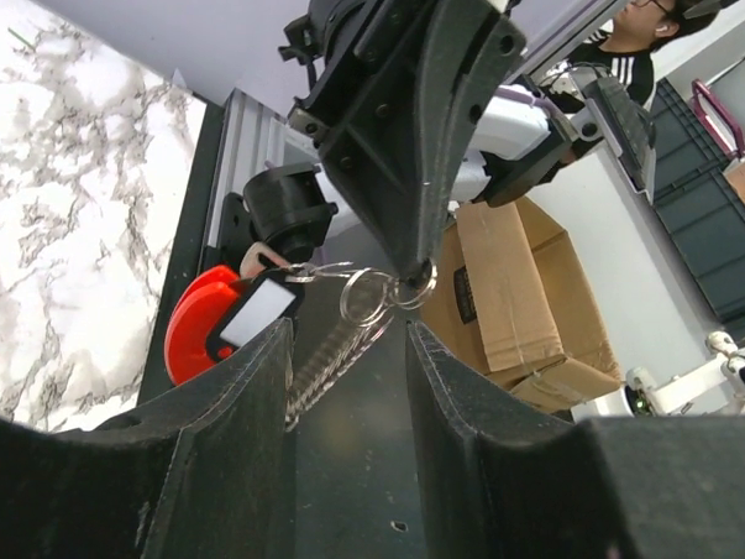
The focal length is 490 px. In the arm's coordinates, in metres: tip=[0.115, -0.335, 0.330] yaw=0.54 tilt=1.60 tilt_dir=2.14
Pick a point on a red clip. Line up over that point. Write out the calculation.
Red clip: pixel (211, 293)
Where the gripper would land: (61, 532)
Gap right in the picture ≈ -0.026 m, after correcting for the viewing angle (in raw pixels, the point is right of the landing spot)
Gap up in the picture ≈ 0.035 m
Picture right, in the arm's axes = (cos(yaw), sin(yaw)) = (cos(0.54), sin(0.54)) = (0.858, 0.514)
Picture up, in the arm's axes = (-sin(yaw), cos(yaw)) = (-0.514, 0.858)
Move = gap right × picture right + gap up × picture up = -0.026 × (0.858, 0.514) + 0.035 × (-0.514, 0.858) = (-0.040, 0.017) m
Target = tip + move = (0.115, -0.335) + (-0.040, 0.017) = (0.075, -0.318) m
Distance to move = √((-0.040)² + 0.017²) = 0.043 m
Lined up before moving (within 0.02 m)? 0.043 ≥ 0.02, so no
